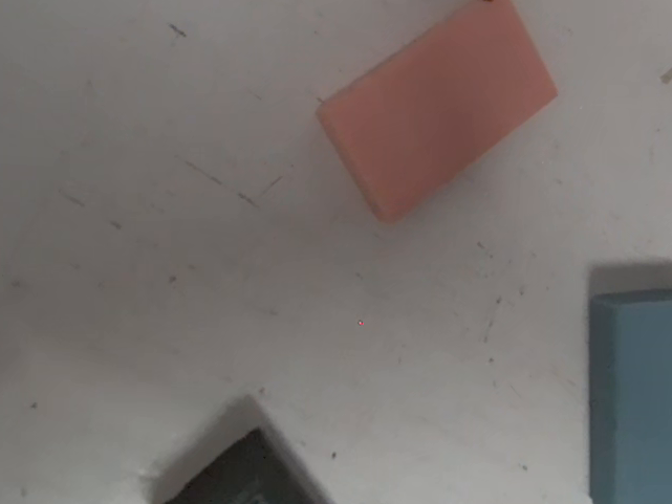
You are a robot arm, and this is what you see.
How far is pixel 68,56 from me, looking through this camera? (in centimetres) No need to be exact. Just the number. 13
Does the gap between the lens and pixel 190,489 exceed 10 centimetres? Yes.
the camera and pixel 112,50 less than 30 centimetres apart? Yes.
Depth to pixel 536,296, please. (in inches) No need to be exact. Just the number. 6
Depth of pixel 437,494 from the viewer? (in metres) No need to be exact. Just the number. 0.16
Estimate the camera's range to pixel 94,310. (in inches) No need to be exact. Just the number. 5
